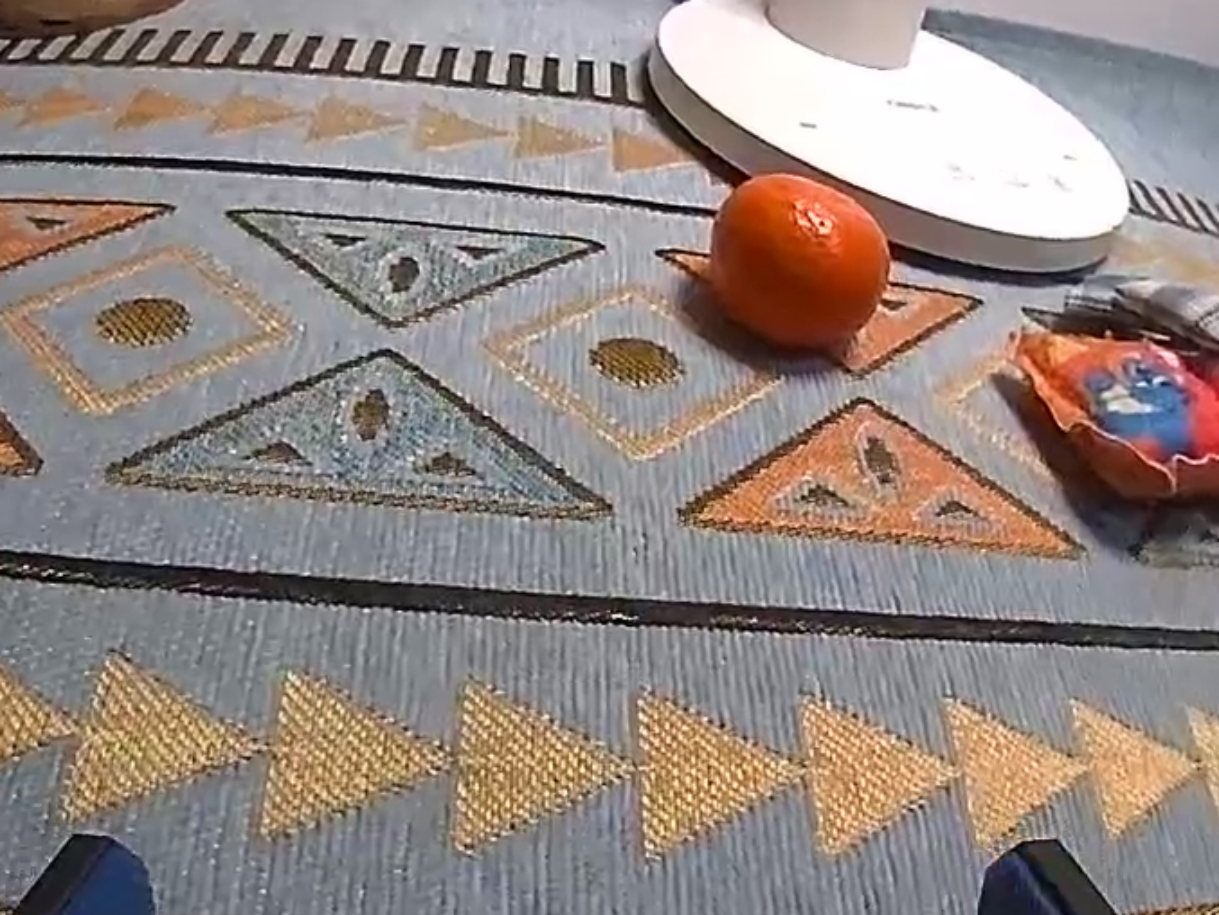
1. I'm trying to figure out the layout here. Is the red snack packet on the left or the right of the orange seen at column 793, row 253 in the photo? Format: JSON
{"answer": "right"}
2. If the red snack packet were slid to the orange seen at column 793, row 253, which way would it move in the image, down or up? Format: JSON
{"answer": "up"}
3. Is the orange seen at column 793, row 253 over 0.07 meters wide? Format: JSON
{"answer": false}
